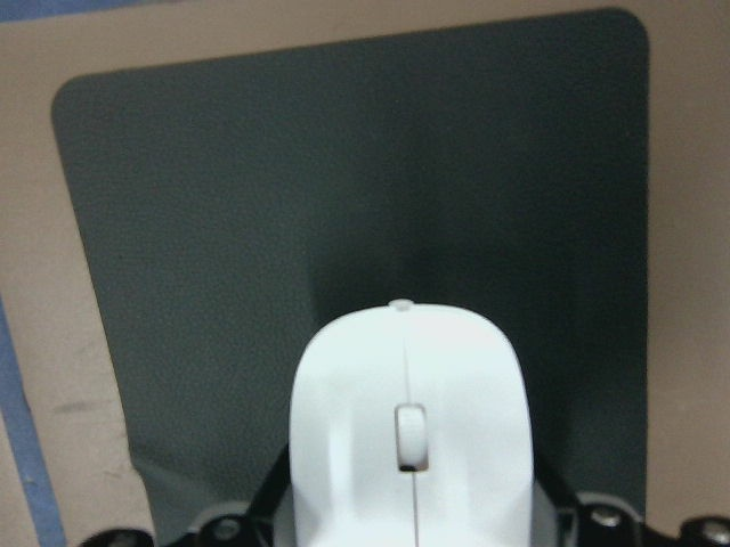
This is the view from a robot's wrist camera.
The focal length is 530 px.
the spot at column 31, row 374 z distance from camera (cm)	16.8
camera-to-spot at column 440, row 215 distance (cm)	15.4
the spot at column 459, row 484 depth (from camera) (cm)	12.5
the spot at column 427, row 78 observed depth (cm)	14.6
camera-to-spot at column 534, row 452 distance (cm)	14.4
